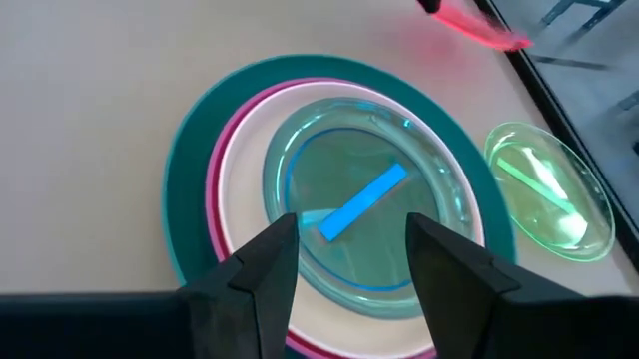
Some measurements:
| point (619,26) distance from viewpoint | 2392 mm |
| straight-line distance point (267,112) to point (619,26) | 3330 mm |
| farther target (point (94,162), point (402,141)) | Point (402,141) |
